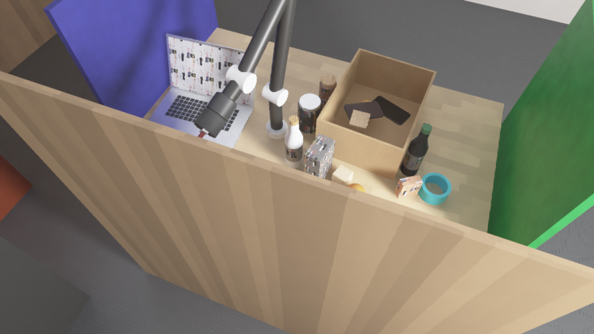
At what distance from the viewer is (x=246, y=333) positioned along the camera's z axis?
70.56 inches

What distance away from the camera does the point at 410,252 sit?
0.738 meters

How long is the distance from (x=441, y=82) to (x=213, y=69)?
183.2cm

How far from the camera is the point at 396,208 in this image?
0.654m

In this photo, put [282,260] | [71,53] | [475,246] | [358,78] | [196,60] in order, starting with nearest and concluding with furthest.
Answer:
1. [475,246]
2. [282,260]
3. [71,53]
4. [196,60]
5. [358,78]

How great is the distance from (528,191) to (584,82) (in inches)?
12.80

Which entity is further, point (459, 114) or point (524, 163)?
point (459, 114)

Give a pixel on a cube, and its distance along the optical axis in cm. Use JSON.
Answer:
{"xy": [342, 175], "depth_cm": 130.1}

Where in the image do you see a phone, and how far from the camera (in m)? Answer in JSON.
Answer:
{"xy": [365, 109], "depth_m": 1.428}

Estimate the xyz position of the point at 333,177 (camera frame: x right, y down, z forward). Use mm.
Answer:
(124, 35, 1315)

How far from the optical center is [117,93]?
52.37 inches

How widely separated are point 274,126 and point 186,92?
423 millimetres

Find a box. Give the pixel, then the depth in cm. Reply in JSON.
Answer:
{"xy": [319, 156], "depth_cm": 122.1}

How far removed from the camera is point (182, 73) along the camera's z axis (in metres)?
1.525

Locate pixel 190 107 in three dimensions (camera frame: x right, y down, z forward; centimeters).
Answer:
(-41.4, -23.1, 151.9)

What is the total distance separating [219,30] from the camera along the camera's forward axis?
71.13 inches

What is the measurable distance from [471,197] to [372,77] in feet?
1.938

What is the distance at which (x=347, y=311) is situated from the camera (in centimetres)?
118.6

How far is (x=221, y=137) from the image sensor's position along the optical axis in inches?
56.62

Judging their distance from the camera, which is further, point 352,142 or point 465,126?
point 465,126
